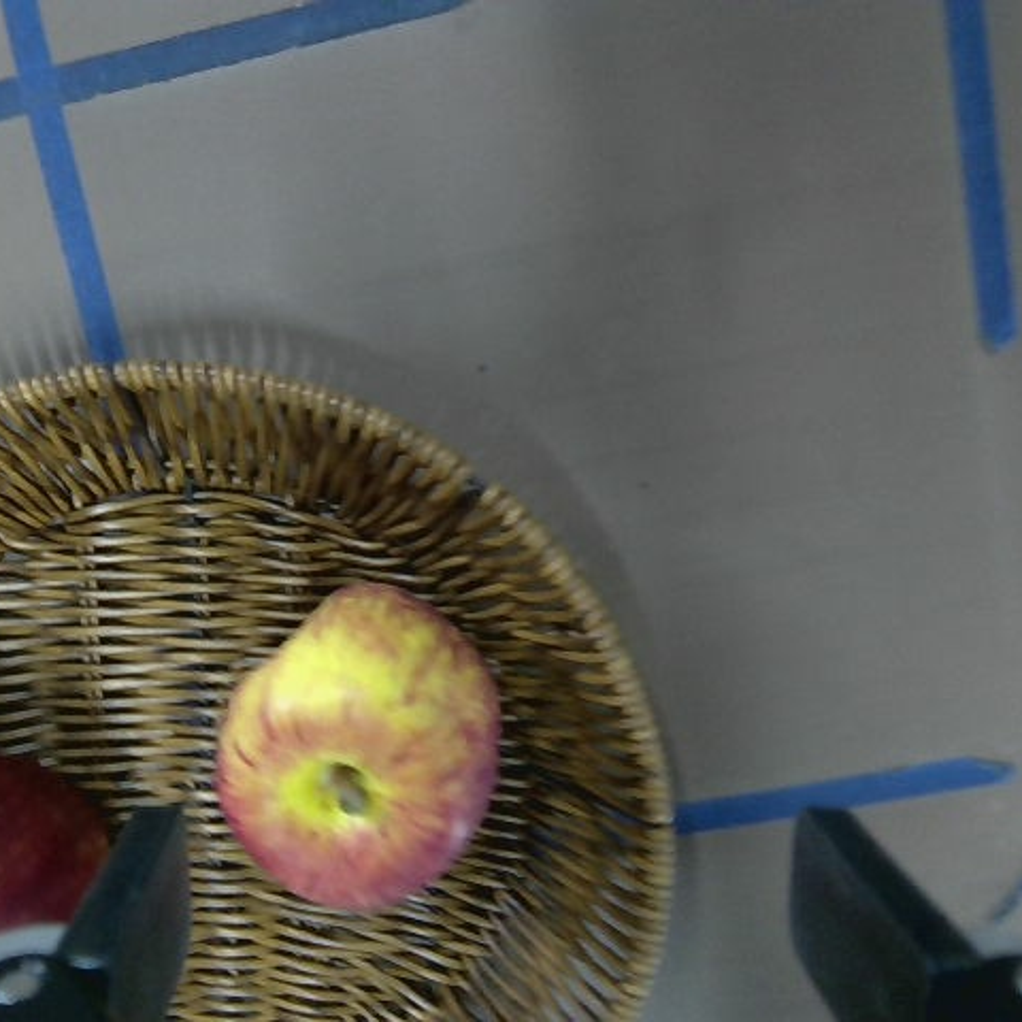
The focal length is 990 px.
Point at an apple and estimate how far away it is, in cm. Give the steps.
Position in the image: (360, 744)
Edges: (255, 862), (474, 650)
Size in the image = √((474 - 255)² + (862 - 650)²) = 305 px
Physical size ≈ 7.0 cm
Depth = focal length × physical size / size in the image = 990 × 7.0 / 305 = 22.7 cm
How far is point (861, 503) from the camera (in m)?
0.272
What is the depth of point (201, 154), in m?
0.264
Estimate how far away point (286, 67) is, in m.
0.259
